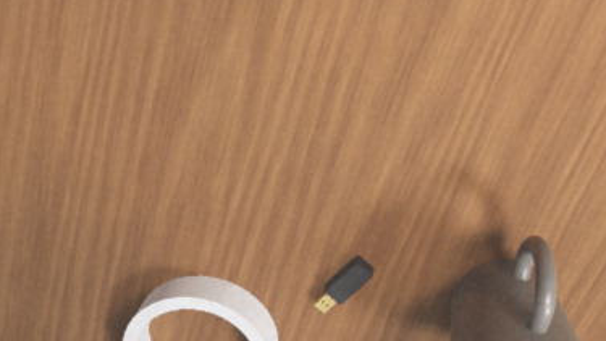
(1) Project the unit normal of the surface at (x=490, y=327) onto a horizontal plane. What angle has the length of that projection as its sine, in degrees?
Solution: Approx. 87 deg
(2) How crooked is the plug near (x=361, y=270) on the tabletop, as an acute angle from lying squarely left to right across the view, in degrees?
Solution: Approx. 49 deg
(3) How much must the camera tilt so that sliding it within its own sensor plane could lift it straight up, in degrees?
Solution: Approx. 66 deg
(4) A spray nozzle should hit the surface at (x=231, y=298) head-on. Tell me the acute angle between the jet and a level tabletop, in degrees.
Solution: Approx. 0 deg
